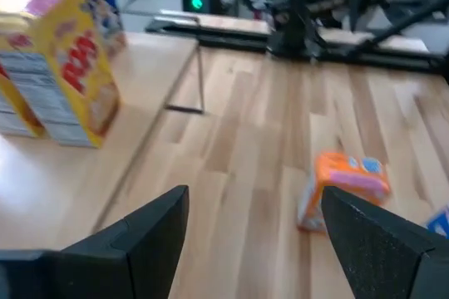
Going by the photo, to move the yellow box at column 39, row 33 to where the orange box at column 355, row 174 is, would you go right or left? Right
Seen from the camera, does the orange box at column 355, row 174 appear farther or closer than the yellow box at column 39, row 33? Farther
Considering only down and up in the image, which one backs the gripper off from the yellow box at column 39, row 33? Down
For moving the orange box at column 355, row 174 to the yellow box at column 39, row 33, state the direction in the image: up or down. Up
